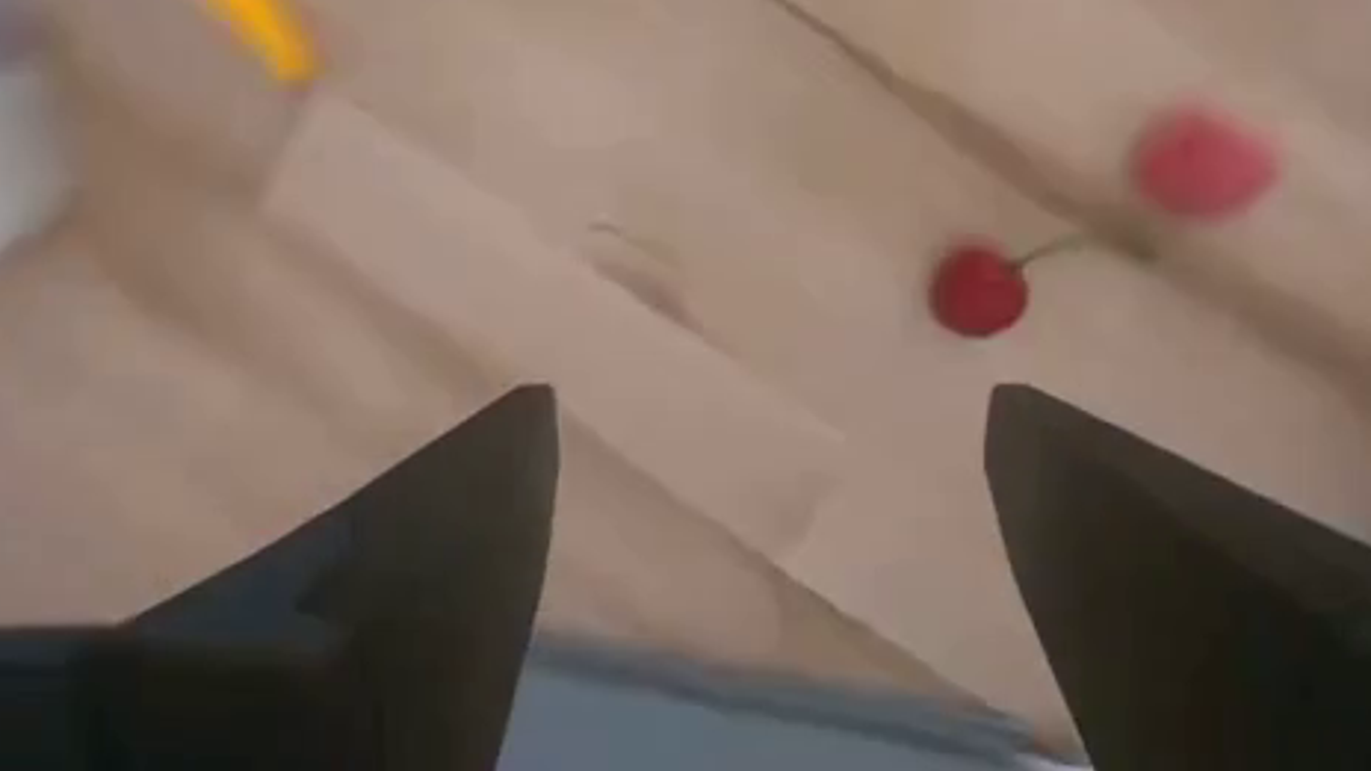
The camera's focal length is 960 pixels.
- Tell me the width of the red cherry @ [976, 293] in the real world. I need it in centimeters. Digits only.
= 2.6
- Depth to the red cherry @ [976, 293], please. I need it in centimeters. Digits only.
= 26.0
